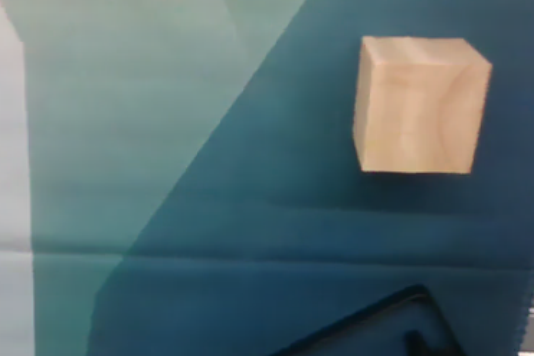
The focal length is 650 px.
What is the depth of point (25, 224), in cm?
44.2
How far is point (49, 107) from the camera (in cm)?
40.2
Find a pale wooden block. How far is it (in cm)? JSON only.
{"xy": [425, 75], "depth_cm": 33.0}
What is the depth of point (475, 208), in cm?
42.9
